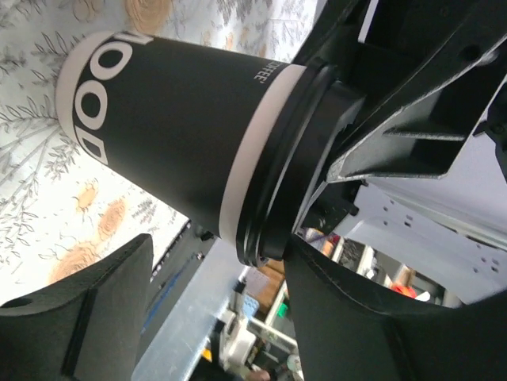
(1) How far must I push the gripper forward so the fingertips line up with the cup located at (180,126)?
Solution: 1.1 centimeters
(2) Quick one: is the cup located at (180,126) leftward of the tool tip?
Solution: yes
